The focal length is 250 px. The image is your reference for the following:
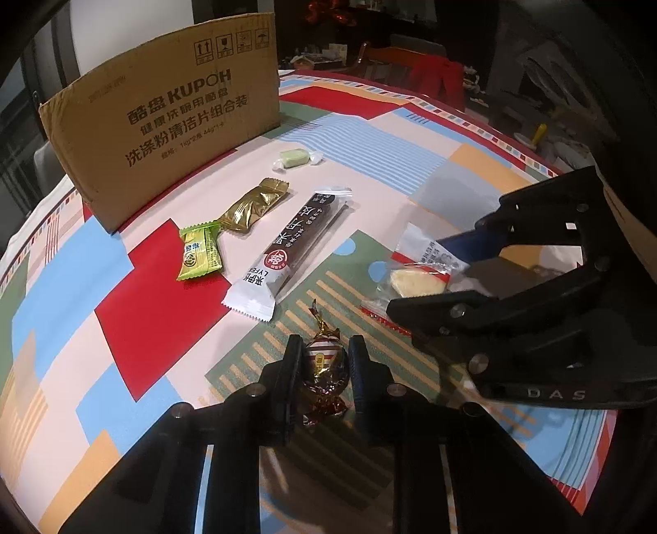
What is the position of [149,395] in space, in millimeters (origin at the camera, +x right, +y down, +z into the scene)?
(-101, 66, 107)

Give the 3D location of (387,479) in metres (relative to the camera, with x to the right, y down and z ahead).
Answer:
(0.030, 0.097, 0.090)

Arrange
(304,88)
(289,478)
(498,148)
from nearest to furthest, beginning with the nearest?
1. (289,478)
2. (498,148)
3. (304,88)

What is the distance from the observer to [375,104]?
0.32 meters

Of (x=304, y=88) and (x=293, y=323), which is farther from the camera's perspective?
(x=304, y=88)

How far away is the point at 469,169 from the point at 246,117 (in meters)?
0.25

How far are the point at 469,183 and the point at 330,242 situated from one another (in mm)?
165

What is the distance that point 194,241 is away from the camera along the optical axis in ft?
0.49

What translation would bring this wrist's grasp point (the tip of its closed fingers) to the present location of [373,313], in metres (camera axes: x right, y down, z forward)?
(0.027, -0.016, 0.007)

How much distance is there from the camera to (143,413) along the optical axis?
101 millimetres

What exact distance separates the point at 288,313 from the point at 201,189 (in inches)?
5.85

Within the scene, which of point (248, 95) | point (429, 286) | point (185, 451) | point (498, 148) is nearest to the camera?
point (185, 451)

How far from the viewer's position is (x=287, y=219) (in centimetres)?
17.6

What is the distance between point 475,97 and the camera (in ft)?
5.05

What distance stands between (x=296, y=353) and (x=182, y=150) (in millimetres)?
214

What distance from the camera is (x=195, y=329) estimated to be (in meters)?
0.13

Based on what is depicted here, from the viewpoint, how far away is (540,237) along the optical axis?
9.6 cm

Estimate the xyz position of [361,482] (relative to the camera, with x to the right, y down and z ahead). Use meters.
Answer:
(0.017, 0.097, 0.090)

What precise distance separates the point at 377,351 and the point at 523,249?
0.530 ft

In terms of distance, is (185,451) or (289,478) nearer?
(185,451)

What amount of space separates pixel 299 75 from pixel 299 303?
577 millimetres

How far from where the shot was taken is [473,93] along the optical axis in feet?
5.26

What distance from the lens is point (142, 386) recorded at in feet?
0.36

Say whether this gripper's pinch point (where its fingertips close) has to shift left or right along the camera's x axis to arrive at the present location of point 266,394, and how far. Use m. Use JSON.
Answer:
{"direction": "left", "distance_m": 0.020}

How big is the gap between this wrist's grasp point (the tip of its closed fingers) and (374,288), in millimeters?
44

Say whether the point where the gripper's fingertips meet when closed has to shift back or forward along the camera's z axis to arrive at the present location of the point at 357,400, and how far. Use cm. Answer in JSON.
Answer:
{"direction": "back", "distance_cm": 4.9}
